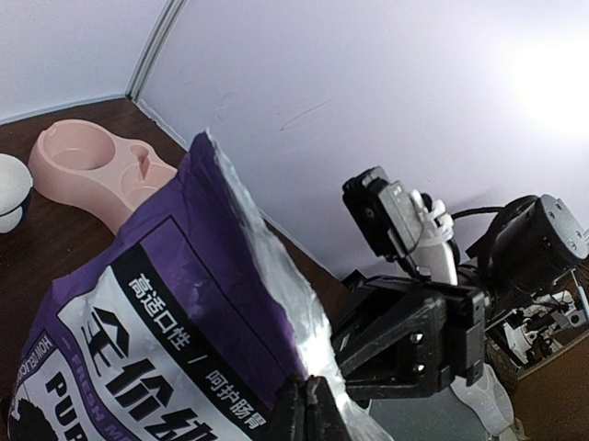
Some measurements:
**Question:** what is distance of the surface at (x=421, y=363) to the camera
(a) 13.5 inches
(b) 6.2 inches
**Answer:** b

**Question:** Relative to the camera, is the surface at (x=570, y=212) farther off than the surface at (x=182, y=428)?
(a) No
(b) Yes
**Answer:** b

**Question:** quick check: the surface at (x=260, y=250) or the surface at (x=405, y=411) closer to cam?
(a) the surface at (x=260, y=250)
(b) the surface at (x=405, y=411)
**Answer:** a

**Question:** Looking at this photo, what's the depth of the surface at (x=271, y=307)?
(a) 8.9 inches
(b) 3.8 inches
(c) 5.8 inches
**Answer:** b

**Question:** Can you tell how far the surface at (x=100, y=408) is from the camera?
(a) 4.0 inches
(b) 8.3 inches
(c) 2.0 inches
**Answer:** a

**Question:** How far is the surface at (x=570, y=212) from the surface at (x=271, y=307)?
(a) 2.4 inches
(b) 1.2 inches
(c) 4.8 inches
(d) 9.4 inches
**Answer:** d

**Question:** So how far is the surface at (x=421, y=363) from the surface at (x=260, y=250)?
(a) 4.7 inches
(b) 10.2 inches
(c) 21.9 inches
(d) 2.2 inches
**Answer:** a

